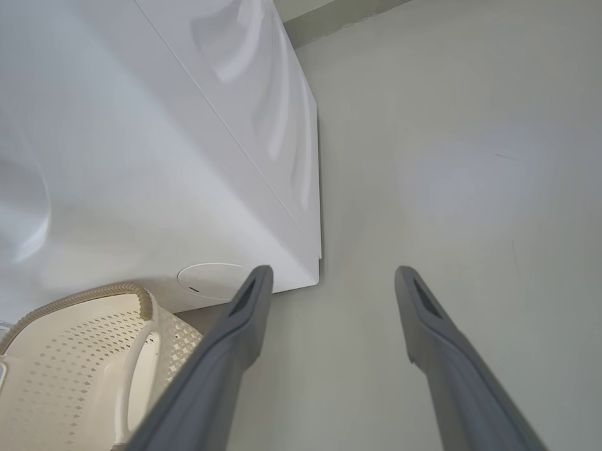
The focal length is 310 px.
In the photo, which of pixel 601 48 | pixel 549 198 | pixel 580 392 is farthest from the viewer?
pixel 601 48

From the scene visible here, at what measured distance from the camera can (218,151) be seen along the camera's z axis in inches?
9.68

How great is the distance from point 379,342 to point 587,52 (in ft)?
1.749

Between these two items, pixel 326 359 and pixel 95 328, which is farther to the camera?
pixel 95 328

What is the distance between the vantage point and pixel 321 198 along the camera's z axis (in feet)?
1.645

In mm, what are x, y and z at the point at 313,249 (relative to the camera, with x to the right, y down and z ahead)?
(17, 31, 397)

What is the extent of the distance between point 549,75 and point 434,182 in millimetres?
253

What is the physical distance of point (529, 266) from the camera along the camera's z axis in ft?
1.027

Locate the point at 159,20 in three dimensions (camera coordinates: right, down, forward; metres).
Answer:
(-0.095, -0.138, 0.209)

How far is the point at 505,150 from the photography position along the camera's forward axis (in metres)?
0.398

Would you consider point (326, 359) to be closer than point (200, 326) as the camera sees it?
Yes

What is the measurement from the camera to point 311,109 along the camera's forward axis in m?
0.575

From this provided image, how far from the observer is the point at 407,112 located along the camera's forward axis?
1.708ft

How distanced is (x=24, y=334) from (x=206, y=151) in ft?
1.343

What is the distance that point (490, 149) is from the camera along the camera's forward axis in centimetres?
41.0

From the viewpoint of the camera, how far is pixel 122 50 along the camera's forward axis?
175 millimetres

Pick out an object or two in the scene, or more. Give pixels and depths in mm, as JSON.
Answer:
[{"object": "white washing machine", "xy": [143, 157], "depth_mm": 219}, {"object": "basket", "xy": [79, 369], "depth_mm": 475}]

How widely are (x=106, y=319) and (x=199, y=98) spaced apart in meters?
0.348
